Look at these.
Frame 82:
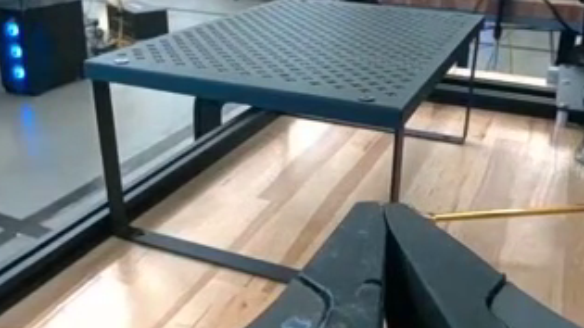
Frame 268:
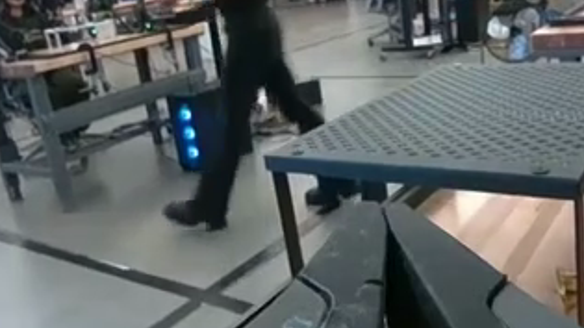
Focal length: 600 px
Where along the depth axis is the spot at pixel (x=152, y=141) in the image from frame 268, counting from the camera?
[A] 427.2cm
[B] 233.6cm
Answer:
[A] 427.2cm
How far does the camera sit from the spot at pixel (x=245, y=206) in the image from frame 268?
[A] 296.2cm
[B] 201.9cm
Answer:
[A] 296.2cm
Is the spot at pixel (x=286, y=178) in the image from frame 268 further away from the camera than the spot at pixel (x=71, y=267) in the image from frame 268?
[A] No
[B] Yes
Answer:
[A] No
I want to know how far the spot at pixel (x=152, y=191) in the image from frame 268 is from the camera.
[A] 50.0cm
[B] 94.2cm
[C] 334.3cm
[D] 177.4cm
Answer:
[C] 334.3cm
